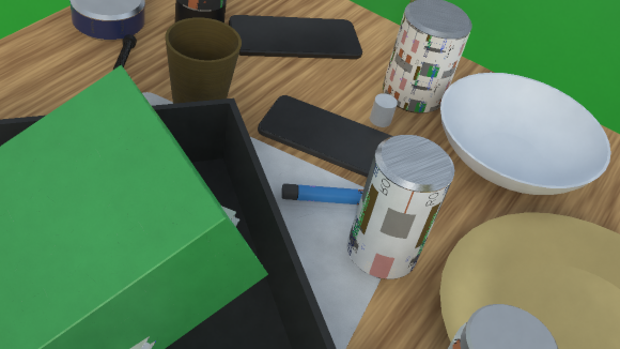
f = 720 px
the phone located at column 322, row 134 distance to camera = 769 millimeters
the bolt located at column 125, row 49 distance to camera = 810 millimeters
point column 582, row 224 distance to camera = 727 millimeters
